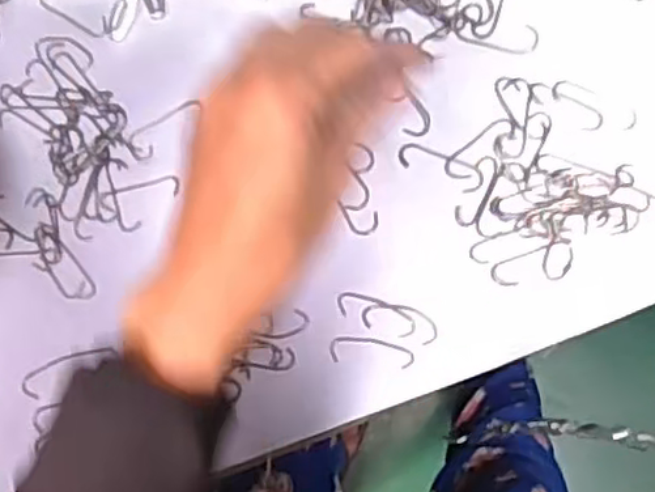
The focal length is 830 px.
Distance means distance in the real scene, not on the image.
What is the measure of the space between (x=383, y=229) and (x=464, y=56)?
10.4 cm

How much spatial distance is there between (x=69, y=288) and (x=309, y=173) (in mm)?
184

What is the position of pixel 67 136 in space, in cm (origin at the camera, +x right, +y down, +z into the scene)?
(-13.6, -5.7, 44.2)

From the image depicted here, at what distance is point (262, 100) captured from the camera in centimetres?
28.7

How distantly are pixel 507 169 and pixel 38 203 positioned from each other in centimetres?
24.4

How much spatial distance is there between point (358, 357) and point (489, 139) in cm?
13.4

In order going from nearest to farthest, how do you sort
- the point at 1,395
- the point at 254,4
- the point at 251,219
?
the point at 251,219 → the point at 1,395 → the point at 254,4

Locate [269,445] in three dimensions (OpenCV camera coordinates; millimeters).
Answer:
(-28, 98, 402)

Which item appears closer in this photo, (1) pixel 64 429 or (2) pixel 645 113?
(1) pixel 64 429

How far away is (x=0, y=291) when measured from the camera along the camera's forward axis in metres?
0.424

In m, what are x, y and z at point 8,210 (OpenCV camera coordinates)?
(-0.164, -0.018, 0.434)

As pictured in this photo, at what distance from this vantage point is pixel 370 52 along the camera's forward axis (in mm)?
312

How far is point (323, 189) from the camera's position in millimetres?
306

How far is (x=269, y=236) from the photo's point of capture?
0.959 ft

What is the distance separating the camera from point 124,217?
43.2 centimetres

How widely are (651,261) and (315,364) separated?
0.178 m

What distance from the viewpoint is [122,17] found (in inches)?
17.97

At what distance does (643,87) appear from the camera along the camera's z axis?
1.459ft

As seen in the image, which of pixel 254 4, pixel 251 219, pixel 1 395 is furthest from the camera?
pixel 254 4

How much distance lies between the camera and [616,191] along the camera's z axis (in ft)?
1.408

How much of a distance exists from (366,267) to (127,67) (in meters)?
0.167

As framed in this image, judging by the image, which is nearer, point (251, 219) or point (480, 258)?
point (251, 219)
